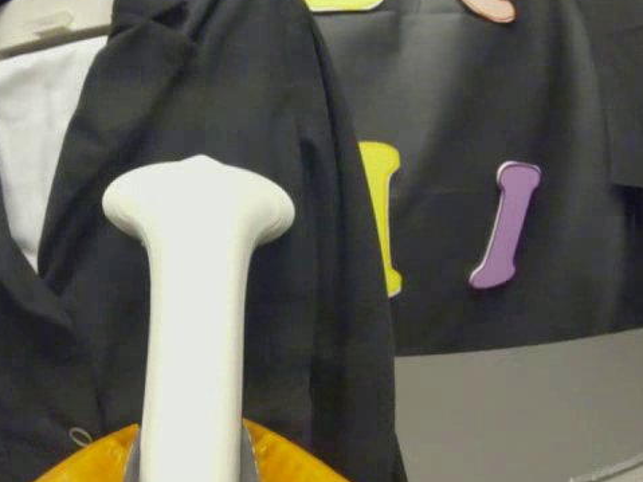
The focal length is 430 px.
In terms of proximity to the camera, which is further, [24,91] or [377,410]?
[377,410]

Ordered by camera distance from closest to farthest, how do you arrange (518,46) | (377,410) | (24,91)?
(24,91) → (377,410) → (518,46)

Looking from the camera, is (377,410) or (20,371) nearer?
(20,371)

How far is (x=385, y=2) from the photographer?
712 millimetres

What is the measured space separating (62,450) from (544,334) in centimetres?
100.3

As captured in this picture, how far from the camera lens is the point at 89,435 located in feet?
0.876

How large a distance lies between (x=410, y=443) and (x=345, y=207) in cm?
27.4

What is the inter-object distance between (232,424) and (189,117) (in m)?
0.230

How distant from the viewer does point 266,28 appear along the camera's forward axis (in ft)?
0.966

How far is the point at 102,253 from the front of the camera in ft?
0.871

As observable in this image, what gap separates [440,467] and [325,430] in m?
0.125

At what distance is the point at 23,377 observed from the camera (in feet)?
0.857

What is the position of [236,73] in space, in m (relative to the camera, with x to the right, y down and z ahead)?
(-0.053, -0.136, 0.281)

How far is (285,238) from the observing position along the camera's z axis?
290 millimetres

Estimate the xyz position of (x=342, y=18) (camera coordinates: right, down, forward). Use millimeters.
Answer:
(71, -466, 702)

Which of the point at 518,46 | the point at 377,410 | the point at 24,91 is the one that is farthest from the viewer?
the point at 518,46

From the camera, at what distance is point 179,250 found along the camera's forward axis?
143 millimetres

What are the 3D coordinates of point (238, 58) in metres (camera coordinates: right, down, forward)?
(-0.051, -0.151, 0.283)

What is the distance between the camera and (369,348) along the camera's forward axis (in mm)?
328

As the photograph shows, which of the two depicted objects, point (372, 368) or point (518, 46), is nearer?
point (372, 368)

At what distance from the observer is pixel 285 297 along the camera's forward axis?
292 mm

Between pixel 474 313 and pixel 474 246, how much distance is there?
0.537ft

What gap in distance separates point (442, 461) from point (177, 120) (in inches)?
15.88
